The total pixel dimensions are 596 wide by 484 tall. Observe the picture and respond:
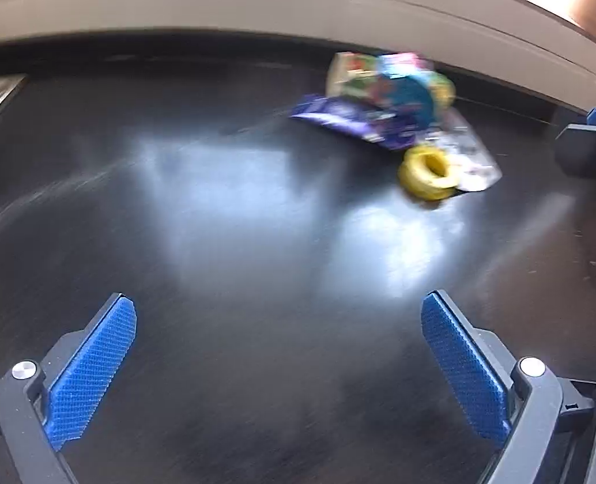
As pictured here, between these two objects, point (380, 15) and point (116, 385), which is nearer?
point (116, 385)

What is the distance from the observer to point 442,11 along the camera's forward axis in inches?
13.92

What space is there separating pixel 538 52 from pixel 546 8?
7.1 centimetres

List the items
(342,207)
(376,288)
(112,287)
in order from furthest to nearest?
(342,207)
(376,288)
(112,287)

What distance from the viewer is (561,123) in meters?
0.458

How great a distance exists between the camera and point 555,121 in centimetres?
45.8

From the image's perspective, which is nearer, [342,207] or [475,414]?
[475,414]

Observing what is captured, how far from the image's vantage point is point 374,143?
356 mm

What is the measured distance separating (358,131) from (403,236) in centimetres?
12.3

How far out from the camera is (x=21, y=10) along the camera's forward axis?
31.7 cm

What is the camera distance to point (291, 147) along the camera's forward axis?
13.25 inches

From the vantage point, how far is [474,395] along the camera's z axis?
0.259ft

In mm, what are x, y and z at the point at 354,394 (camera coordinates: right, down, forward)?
(38, 104, 221)

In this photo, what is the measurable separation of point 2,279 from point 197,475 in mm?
213

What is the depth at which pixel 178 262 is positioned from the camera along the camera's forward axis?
0.255 metres

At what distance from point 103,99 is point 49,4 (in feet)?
0.674

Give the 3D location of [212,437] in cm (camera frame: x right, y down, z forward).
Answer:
(-5.0, 12.4, 19.3)

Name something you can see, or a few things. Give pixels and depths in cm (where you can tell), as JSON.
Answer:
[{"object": "purple wrapper", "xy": [347, 117], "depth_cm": 35.6}, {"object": "yellow ring", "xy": [427, 171]}, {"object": "black countertop", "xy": [250, 225], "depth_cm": 28.2}, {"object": "clear printed wrapper", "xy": [469, 158]}]
